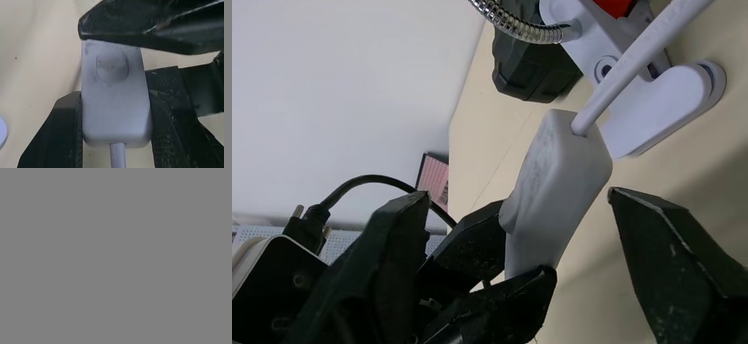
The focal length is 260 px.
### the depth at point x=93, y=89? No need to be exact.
9 cm

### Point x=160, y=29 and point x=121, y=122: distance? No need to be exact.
3 cm

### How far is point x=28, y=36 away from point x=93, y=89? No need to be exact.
21 cm

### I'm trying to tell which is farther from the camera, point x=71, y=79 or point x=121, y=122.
Point x=71, y=79

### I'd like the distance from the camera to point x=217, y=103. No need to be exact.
14 cm

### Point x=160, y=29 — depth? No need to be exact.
7 cm

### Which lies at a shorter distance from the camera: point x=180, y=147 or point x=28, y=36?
Point x=180, y=147

